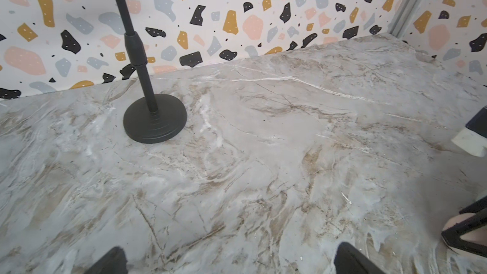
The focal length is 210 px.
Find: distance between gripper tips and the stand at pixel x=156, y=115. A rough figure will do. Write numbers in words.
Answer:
Thirty-three centimetres.
